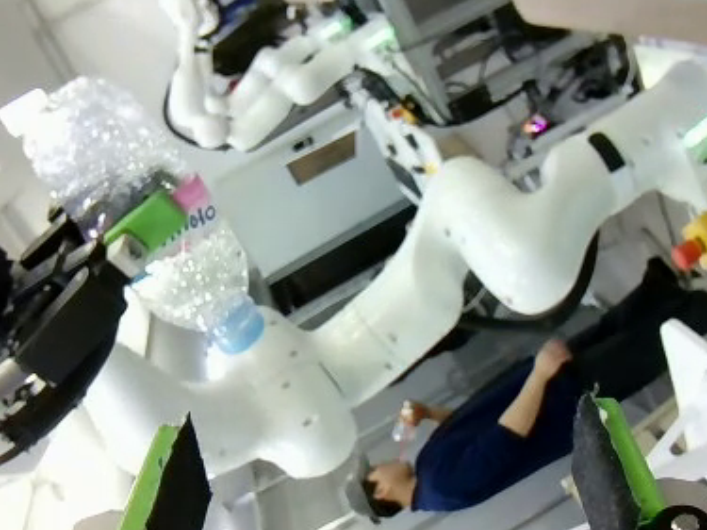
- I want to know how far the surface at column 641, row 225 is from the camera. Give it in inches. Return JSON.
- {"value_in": 113.2}
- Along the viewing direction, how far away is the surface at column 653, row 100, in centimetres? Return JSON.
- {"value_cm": 80.9}
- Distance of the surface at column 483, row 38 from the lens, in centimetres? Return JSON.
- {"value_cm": 240.7}
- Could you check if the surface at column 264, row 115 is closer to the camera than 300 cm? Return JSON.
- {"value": true}
